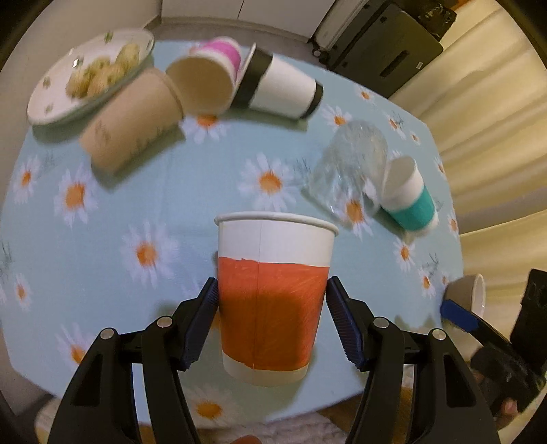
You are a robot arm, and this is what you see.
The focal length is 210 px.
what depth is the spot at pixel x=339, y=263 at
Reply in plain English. It's roughly 211 mm from the lens.
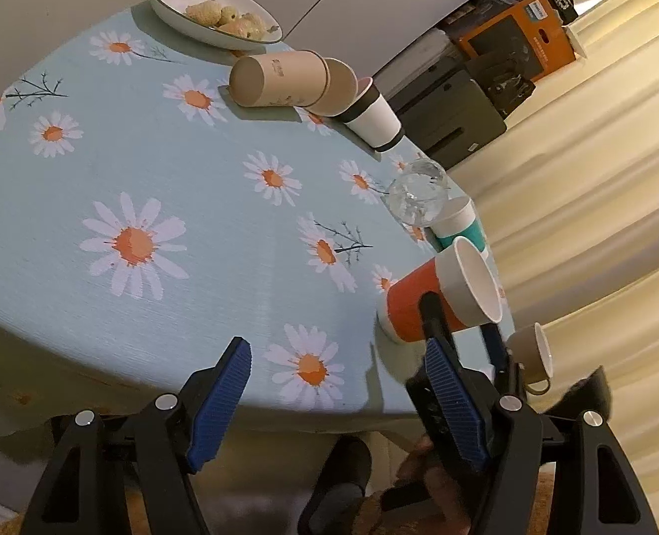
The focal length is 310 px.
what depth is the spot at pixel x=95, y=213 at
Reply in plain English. It's roughly 133 mm from the lens.
